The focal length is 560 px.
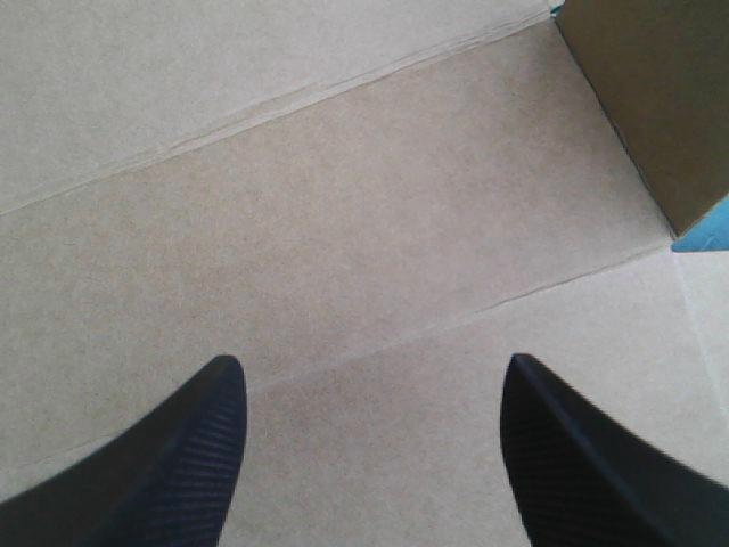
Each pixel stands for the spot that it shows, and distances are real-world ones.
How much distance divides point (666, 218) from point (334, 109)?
128 mm

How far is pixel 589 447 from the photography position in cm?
8.3

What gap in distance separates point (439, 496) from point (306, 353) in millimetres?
70

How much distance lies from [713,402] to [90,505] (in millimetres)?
209

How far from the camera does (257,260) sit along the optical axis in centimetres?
21.4

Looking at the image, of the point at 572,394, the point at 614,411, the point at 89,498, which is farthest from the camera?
the point at 614,411

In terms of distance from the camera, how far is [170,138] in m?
0.221

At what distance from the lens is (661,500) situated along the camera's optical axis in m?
0.069

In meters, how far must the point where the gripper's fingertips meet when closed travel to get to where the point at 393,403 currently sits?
0.089

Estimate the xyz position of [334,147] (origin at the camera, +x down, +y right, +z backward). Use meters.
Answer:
(-0.038, -0.011, -0.216)

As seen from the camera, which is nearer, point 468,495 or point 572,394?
point 572,394

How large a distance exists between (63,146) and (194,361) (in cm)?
9.9

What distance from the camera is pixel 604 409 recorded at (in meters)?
0.204

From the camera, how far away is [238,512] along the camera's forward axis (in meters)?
0.209

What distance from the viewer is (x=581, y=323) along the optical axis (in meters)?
0.207

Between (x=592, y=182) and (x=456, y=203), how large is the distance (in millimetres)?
51

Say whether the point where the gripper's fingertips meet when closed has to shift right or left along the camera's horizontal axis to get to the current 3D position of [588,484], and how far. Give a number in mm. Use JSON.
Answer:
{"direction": "right", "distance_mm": 30}

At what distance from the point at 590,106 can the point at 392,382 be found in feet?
0.415

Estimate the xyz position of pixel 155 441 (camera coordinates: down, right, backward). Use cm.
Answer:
(2.9, -3.1, -8.5)

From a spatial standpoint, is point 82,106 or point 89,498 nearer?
point 89,498

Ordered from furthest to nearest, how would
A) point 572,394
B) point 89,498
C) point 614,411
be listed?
point 614,411 → point 572,394 → point 89,498

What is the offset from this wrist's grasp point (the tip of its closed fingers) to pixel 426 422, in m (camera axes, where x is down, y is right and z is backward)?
(0.032, 0.022, -0.084)

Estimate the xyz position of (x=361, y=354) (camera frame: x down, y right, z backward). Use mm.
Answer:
(40, -1, -209)

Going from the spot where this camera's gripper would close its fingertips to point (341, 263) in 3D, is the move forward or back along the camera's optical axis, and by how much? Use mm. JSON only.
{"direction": "forward", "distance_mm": 90}

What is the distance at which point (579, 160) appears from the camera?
0.693ft

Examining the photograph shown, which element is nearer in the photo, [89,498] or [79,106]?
[89,498]

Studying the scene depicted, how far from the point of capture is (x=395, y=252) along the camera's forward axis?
0.211 metres
